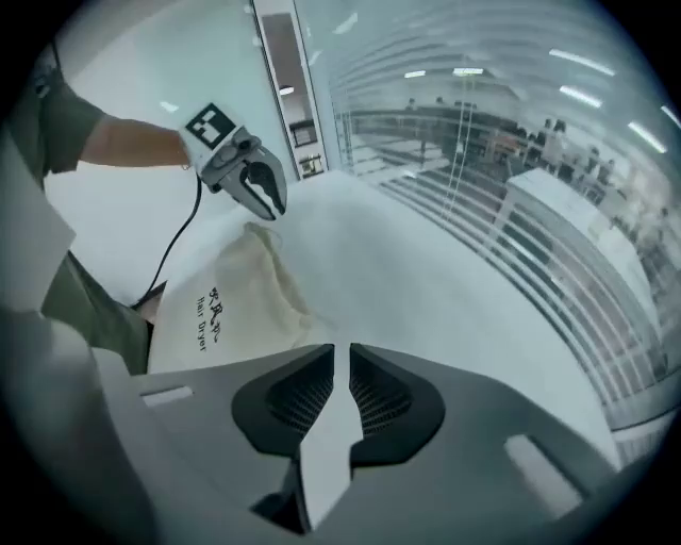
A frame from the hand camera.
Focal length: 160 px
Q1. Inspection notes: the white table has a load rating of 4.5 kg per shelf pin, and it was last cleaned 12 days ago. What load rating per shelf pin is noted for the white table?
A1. 4.5 kg

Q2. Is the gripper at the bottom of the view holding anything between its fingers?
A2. No, its two black fingers don't appear to be holding anything.

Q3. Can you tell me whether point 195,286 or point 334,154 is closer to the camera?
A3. point 195,286

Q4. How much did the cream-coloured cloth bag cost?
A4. I can't tell the bag's price from a photo.

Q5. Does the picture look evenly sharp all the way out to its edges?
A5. No, the view is a distorted fisheye one with dark corners, and it looks soft and hazy in places.

